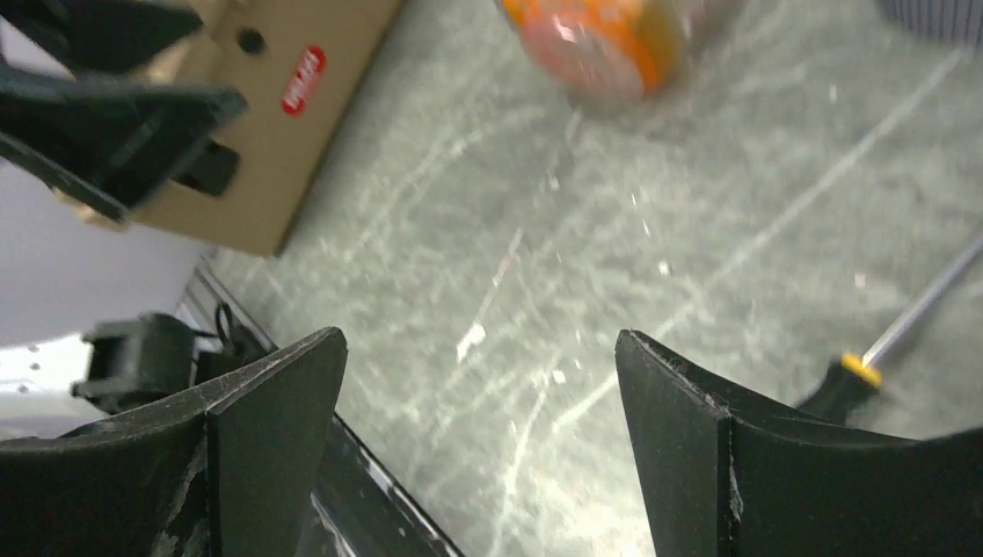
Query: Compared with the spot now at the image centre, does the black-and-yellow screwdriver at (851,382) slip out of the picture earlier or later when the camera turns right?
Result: later
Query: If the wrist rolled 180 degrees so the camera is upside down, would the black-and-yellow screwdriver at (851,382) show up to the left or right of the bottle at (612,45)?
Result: left
